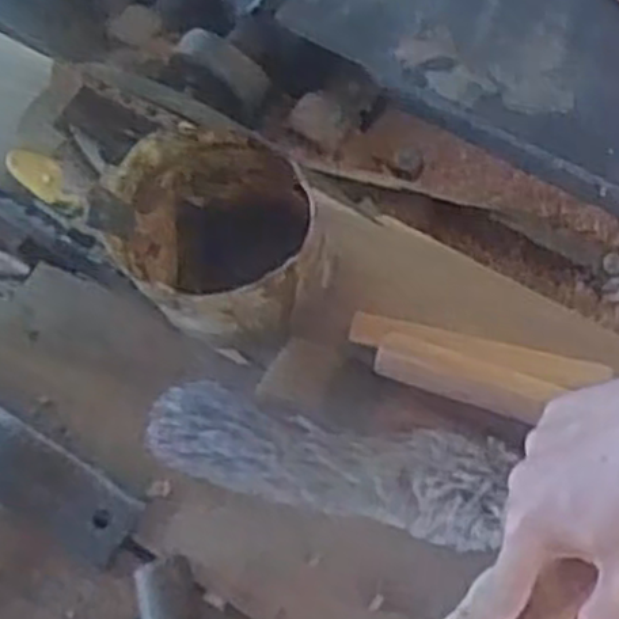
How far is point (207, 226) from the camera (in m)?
0.60
